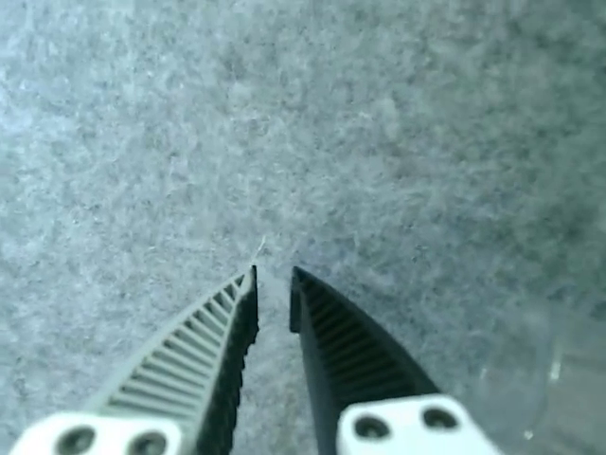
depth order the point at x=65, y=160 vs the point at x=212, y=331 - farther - The point at x=65, y=160
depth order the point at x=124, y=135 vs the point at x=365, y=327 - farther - The point at x=124, y=135
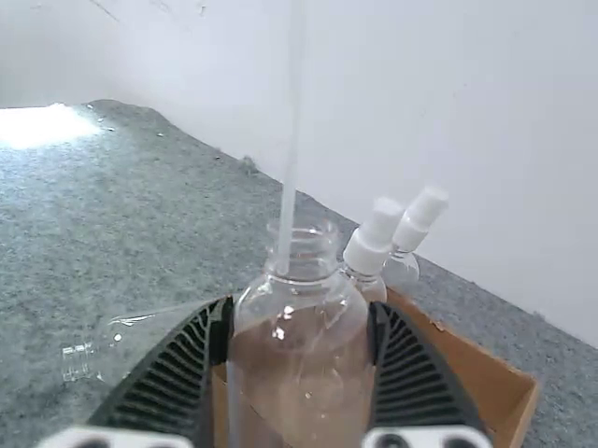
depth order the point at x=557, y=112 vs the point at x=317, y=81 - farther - The point at x=317, y=81
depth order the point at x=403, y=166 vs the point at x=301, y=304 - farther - The point at x=403, y=166
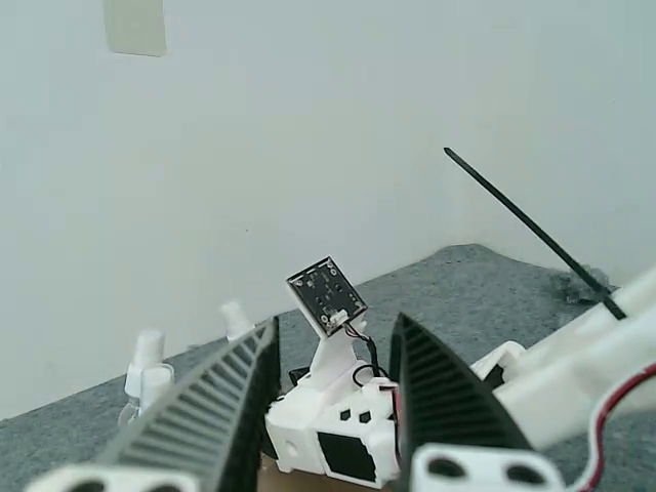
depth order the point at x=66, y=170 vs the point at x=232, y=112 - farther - The point at x=232, y=112
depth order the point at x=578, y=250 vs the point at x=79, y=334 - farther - The point at x=578, y=250
